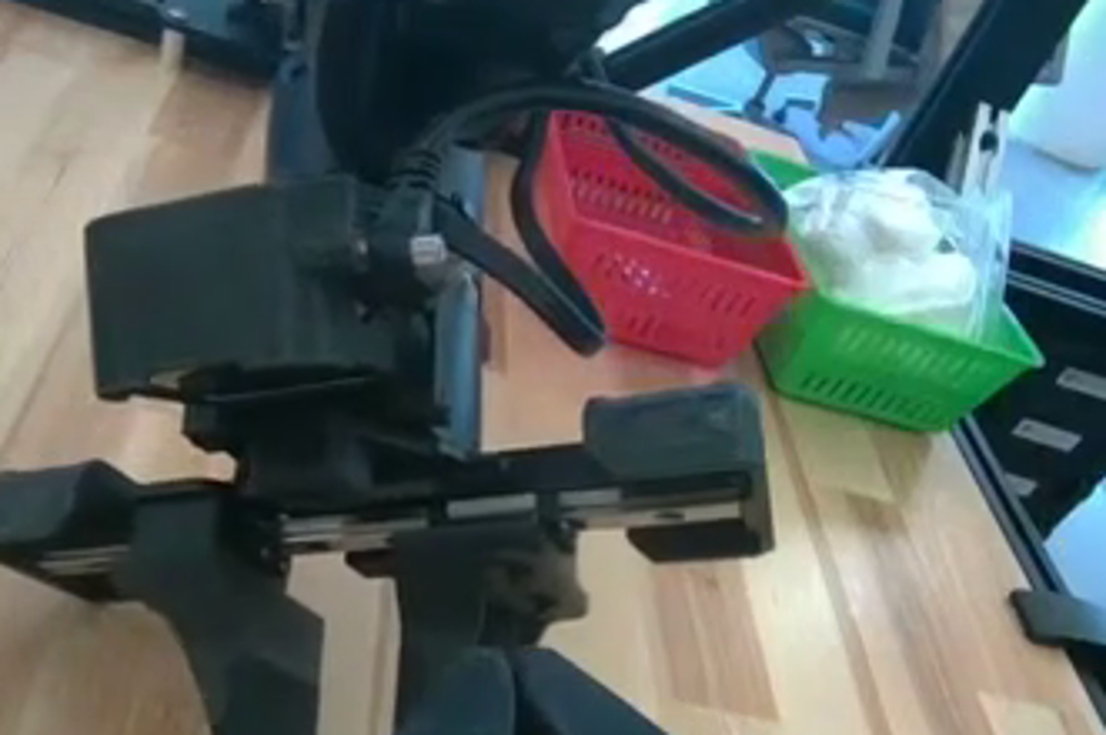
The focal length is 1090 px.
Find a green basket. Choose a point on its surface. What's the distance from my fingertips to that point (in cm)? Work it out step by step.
Where the fingertips would meet: pixel (524, 697), depth: about 11.0 cm
Green basket: pixel (873, 365), depth: about 48.3 cm
Ahead = object depth - fingertip depth = 48.3 - 11.0 = 37.3 cm
Right of the fingertips: about 19.1 cm
Down from the fingertips: about -8.3 cm
Straight-line distance = sqrt(ahead^2 + right^2 + down^2) = sqrt(37.3^2 + 19.1^2 + (-8.3)^2) = 42.7 cm
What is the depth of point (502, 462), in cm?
22.6
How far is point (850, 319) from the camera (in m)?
0.467
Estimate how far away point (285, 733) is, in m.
0.239
